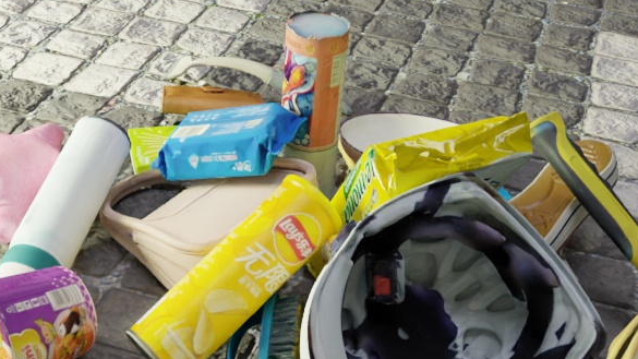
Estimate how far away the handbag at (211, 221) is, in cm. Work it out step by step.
Edge pixels: (152, 275), (308, 162)
True size across the line of sight ≈ 20.5 cm
Size in pixels = sqrt((308 - 152)^2 + (275 - 162)^2) = 193 px
Focal length ≈ 1000 px
Distance = focal length * true size / size in pixels = 1000 * 20.5 / 193 = 106.2 cm
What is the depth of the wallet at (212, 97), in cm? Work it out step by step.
Edge pixels: (162, 100), (264, 102)
True size across the line of sight ≈ 13.0 cm
Size in pixels = sqrt((264 - 162)^2 + (102 - 100)^2) = 102 px
Distance = focal length * true size / size in pixels = 1000 * 13.0 / 102 = 127.5 cm
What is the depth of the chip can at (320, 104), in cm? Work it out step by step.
Edge pixels: (340, 16), (323, 193)
True size across the line of sight ≈ 19.6 cm
Size in pixels = sqrt((340 - 323)^2 + (193 - 16)^2) = 178 px
Distance = focal length * true size / size in pixels = 1000 * 19.6 / 178 = 110.1 cm
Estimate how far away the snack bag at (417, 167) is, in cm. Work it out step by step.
Edge pixels: (332, 196), (531, 143)
True size across the line of sight ≈ 20.0 cm
Size in pixels = sqrt((531 - 332)^2 + (196 - 143)^2) = 206 px
Distance = focal length * true size / size in pixels = 1000 * 20.0 / 206 = 97.1 cm
